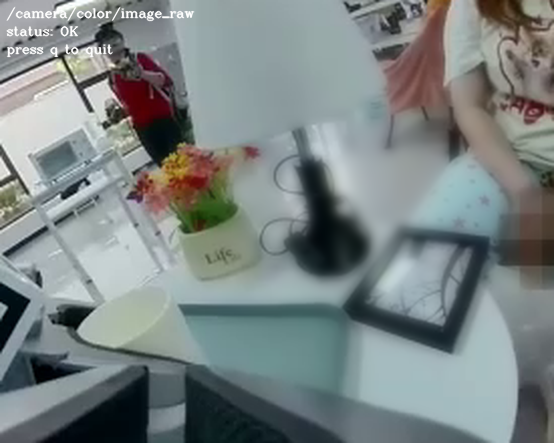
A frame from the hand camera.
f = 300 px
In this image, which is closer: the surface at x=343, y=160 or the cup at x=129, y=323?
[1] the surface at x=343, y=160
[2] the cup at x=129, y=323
2
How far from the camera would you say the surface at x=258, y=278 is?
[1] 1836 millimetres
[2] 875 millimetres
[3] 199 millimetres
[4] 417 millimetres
4
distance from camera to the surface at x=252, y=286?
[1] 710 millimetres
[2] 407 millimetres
2
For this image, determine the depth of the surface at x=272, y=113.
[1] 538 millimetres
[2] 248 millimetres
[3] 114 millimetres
2
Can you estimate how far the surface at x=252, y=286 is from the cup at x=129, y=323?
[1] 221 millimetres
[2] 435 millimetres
1
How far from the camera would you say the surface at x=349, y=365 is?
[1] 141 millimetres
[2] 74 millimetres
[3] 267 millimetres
3
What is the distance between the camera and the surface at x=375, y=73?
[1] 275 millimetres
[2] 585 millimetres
1
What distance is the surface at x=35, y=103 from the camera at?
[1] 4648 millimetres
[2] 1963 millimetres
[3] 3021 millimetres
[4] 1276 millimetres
3
